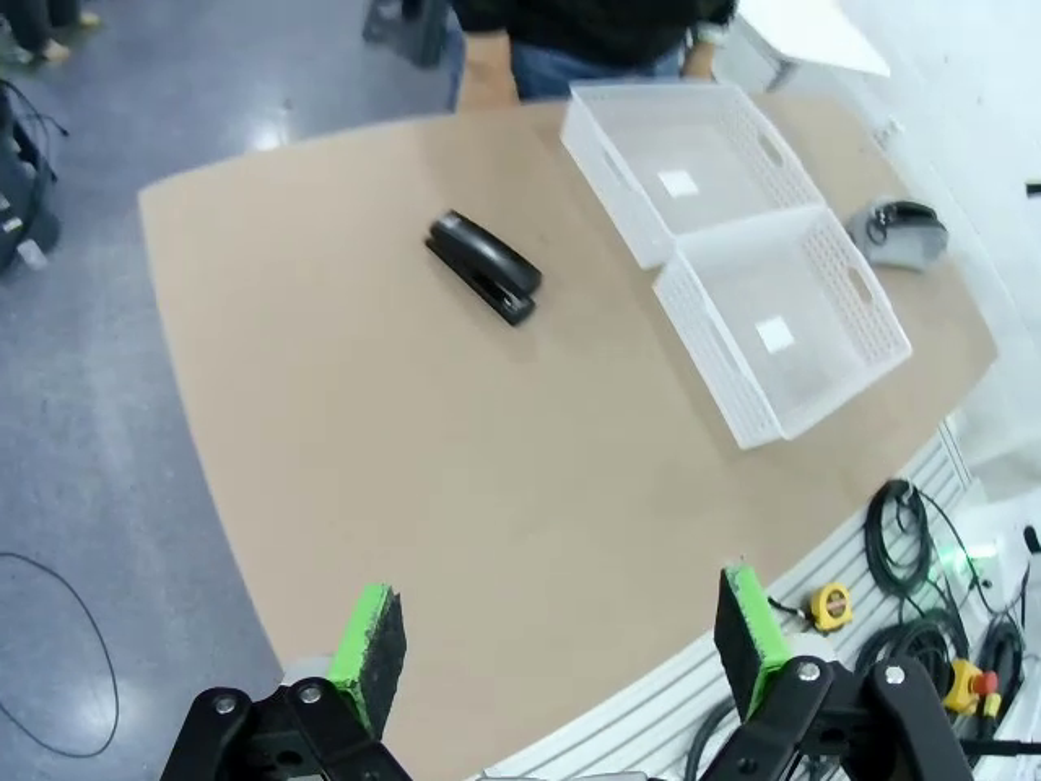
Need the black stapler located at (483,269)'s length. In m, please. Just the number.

0.119

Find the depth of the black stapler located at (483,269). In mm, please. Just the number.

504

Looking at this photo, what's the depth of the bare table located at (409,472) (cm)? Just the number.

46.5

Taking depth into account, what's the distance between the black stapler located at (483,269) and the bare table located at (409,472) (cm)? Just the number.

18.9

